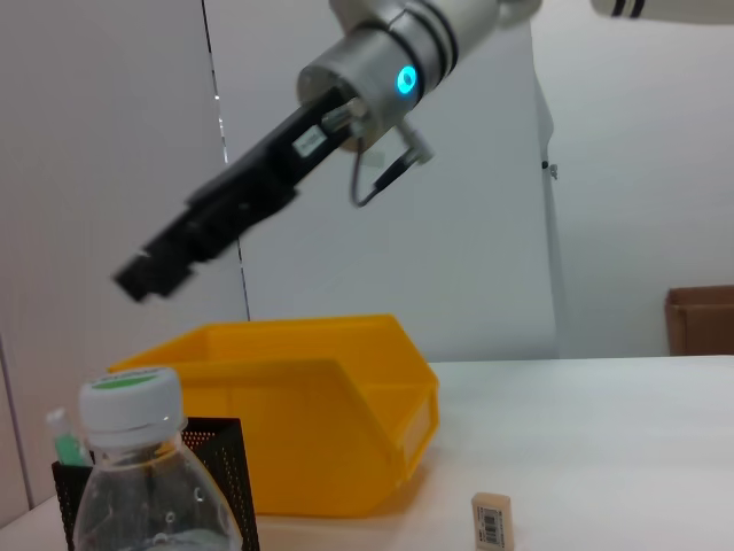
Query: From this vantage point, how far off is pixel (575, 398) in centimeters?
Result: 67.6 cm
Query: What's farther from the viewpoint: pixel (102, 501) or pixel (601, 138)?
Result: Pixel (601, 138)
Query: am i right that pixel (685, 476) is further from camera than pixel (438, 161)
Answer yes or no.
Result: No
Query: camera to pixel (444, 356) longer than camera to pixel (400, 467)? Answer yes or no.
Result: Yes
Query: How far apart are pixel (601, 138) and pixel (400, 467) in real space, point to point in centimeters?
Result: 241.7 cm
